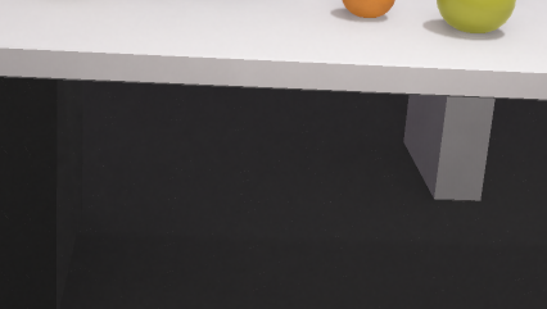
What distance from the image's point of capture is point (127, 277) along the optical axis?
244.1 centimetres

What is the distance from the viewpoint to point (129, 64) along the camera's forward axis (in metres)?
0.97

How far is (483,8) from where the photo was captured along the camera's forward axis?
3.522 feet

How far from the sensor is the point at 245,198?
290.2 centimetres
